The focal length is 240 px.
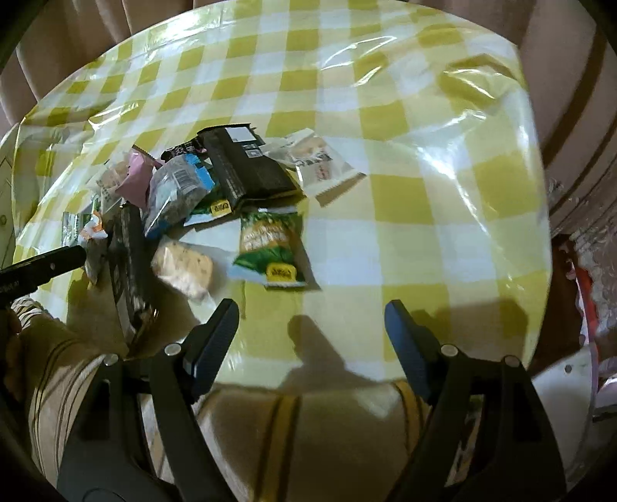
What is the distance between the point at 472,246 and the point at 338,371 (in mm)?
154

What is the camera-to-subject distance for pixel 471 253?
0.574 feet

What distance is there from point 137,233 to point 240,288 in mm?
103

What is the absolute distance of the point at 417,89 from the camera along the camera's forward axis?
21.5cm

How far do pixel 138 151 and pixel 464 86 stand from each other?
0.352m

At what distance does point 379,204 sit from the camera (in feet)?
0.662

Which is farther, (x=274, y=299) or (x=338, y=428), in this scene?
(x=274, y=299)

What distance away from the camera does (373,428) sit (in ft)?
0.290

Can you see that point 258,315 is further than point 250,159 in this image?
No

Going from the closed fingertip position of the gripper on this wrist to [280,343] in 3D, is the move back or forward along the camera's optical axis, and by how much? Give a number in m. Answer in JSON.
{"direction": "forward", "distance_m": 0.020}

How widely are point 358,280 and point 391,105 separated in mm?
216

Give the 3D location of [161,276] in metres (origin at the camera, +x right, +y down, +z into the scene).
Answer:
(-0.115, 0.027, 0.153)

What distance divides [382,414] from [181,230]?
207 mm

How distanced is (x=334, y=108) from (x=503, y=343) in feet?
1.038

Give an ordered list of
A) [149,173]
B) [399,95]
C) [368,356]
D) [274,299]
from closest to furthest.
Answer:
[368,356] < [274,299] < [149,173] < [399,95]

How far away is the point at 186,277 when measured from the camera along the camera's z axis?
0.505 ft

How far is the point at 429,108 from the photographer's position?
0.208 m

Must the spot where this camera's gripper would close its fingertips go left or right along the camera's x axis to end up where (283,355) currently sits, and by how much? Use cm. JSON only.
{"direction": "left", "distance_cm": 2.1}

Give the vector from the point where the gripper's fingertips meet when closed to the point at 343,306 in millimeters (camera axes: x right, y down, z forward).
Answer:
(21, 10, 31)

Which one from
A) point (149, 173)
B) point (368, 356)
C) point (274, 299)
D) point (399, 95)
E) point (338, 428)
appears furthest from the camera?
point (399, 95)

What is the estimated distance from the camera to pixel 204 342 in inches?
2.86

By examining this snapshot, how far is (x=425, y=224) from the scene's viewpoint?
0.627 feet

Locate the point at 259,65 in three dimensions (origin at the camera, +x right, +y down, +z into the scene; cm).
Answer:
(-9.0, -29.4, 31.5)

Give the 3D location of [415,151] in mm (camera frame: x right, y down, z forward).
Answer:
(110, -94, 224)

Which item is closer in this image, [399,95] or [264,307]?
[264,307]

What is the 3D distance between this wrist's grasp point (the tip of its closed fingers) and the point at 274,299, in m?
0.045

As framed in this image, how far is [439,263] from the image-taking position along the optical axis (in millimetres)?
173
